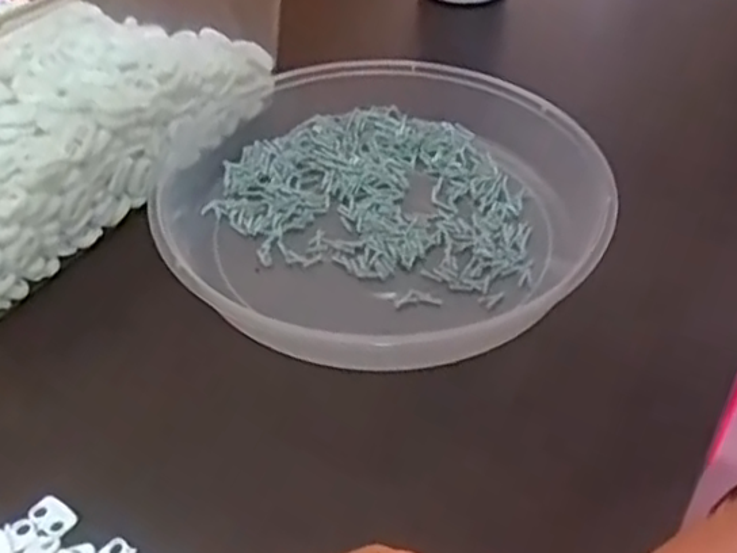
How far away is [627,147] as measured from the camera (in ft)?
2.88

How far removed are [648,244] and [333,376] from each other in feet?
2.22

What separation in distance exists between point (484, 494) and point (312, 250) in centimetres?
16.0

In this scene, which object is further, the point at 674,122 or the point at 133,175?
the point at 674,122

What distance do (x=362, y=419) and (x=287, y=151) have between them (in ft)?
0.66

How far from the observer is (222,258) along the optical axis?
1.458ft

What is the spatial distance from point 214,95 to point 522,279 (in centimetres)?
21.3

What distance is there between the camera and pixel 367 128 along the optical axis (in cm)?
52.2

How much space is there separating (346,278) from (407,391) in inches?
3.20

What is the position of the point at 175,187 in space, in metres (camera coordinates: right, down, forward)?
(-0.111, -0.051, 0.481)

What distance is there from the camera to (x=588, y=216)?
439 mm

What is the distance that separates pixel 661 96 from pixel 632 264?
23.9cm

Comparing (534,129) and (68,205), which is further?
(534,129)

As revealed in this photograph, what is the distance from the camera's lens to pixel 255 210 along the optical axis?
18.46 inches

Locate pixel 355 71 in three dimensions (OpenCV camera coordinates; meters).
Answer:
(-0.008, -0.131, 0.530)

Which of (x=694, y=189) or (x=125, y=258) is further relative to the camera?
(x=694, y=189)

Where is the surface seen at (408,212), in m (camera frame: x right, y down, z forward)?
(0.022, -0.036, 0.466)

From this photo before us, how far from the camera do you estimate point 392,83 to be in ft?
1.73

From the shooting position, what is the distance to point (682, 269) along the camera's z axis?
0.96 metres

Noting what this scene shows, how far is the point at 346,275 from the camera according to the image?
0.43m

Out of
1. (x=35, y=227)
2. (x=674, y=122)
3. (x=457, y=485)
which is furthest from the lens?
(x=674, y=122)

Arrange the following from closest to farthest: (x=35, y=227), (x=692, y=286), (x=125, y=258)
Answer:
1. (x=35, y=227)
2. (x=125, y=258)
3. (x=692, y=286)

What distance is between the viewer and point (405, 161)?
0.50 meters
